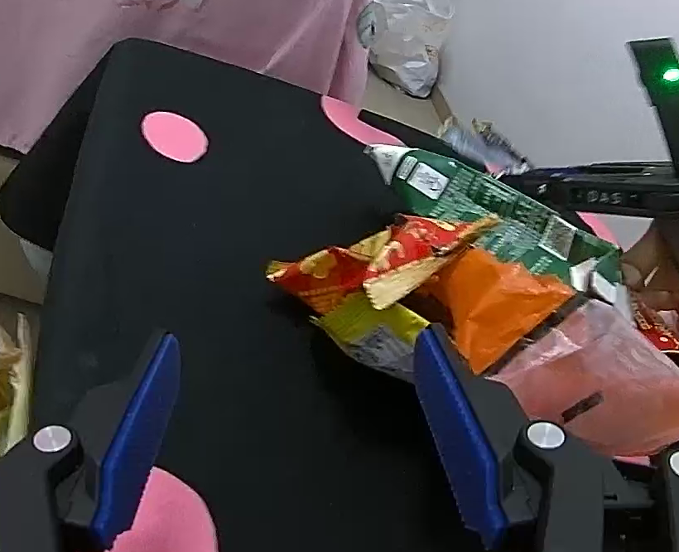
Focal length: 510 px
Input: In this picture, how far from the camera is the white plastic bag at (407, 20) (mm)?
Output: 1619 mm.
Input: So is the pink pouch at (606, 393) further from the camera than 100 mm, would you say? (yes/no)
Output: Yes.
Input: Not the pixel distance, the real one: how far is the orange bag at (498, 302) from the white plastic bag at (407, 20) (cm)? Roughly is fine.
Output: 173 cm.
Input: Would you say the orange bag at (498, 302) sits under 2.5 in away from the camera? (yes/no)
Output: No.
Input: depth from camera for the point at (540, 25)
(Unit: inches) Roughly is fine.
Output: 50 in.
